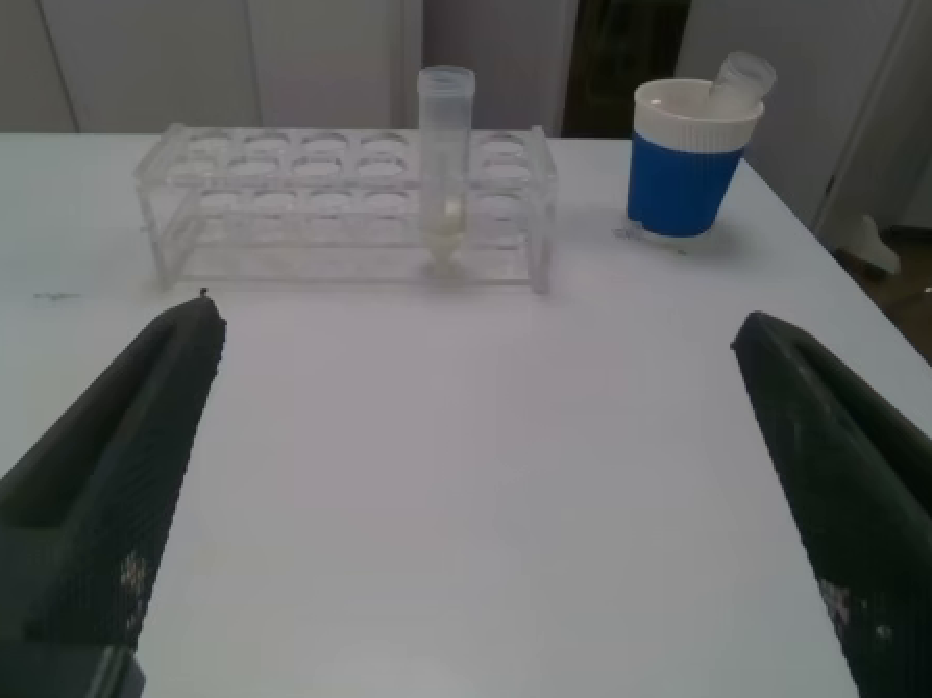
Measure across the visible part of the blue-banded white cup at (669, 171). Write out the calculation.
Actual size ≈ 10.2 cm
Edge pixels: (646, 229), (707, 81)
Apparent size = √((707 − 646)² + (229 − 81)²) = 160 px
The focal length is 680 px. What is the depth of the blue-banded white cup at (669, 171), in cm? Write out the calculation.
Distance from the camera = focal length × actual size ÷ apparent size = 680 × 10.2 ÷ 160 = 43.3 cm
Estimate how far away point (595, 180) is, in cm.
53.7
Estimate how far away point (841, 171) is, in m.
1.473
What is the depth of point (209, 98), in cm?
135.1
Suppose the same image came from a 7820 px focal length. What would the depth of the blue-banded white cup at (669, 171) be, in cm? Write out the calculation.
Distance from the camera = focal length × actual size ÷ apparent size = 7820 × 10.2 ÷ 160 = 498.5 cm
